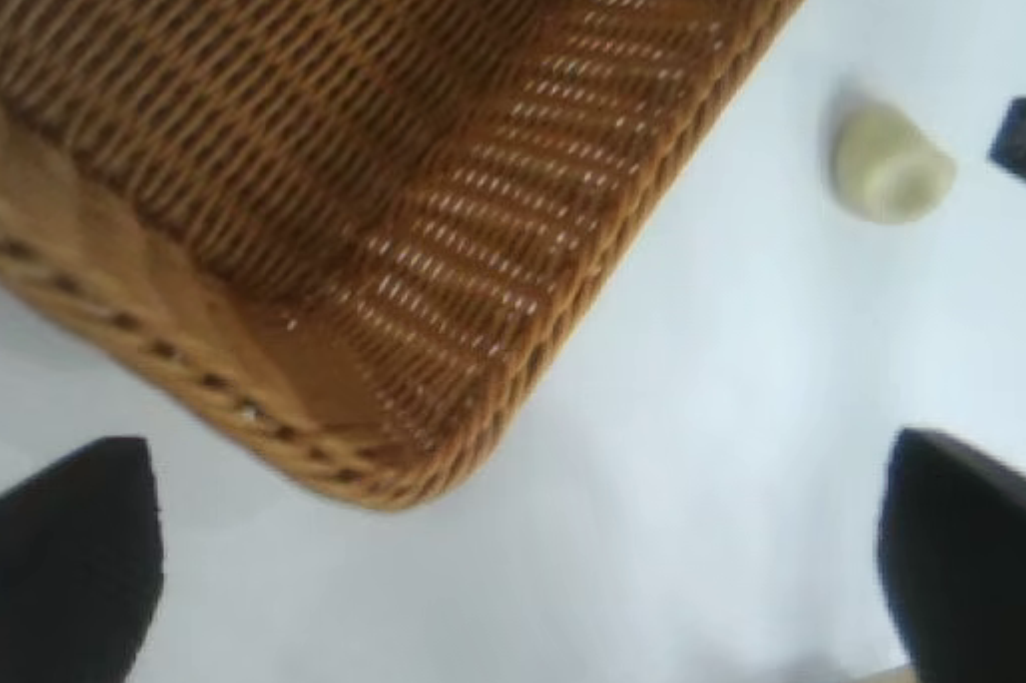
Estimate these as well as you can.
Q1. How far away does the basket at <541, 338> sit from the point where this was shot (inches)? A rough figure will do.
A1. Estimated at 11 in.

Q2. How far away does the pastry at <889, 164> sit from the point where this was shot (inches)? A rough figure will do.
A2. Estimated at 19 in.

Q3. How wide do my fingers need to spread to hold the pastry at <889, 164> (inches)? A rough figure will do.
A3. Something like 2 in.

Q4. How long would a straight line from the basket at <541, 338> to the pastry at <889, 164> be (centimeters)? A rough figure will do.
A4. About 28 cm apart.

